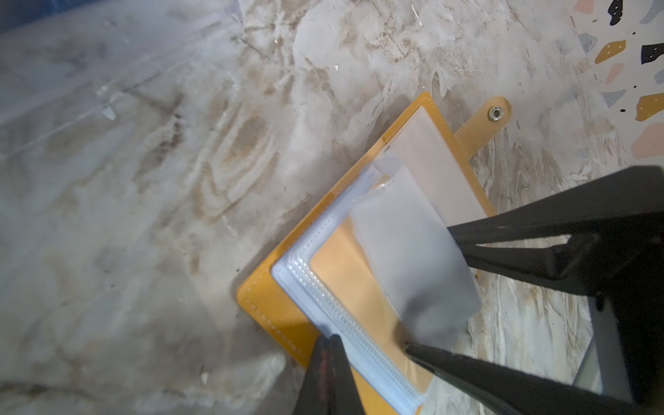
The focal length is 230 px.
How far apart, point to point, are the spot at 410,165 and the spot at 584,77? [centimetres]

49.8 cm

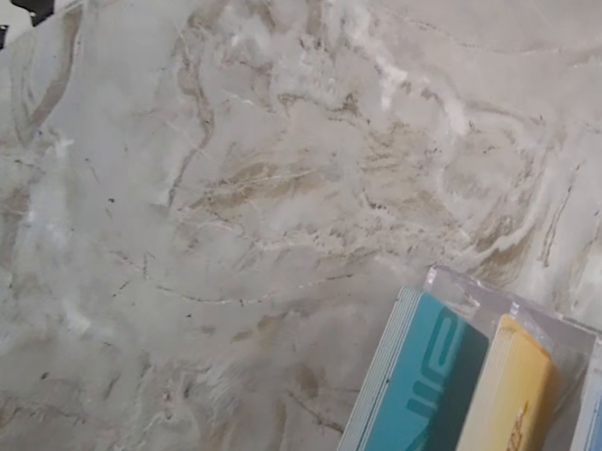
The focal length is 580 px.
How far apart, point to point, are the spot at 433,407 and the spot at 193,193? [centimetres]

18.6 cm

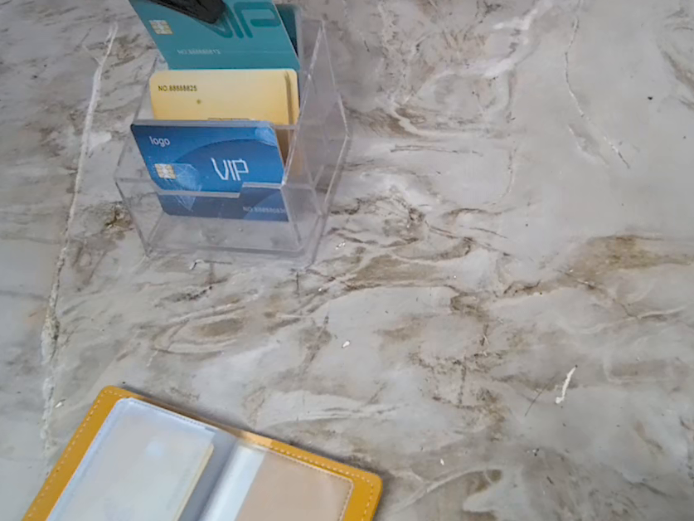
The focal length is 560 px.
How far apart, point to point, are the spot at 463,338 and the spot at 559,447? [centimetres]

6.6 cm

